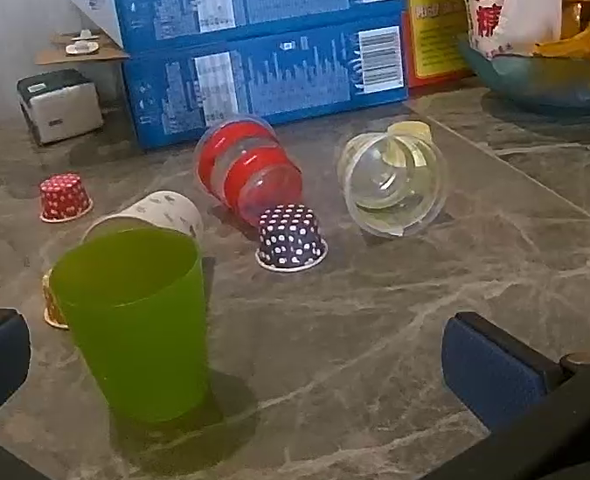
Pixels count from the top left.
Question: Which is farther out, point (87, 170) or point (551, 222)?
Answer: point (87, 170)

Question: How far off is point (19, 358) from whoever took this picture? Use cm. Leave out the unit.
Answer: 12.1

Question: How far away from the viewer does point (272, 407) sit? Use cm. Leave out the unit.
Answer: 32.7

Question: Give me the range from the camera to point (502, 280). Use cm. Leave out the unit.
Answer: 39.7

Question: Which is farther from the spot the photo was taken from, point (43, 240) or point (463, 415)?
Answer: point (43, 240)

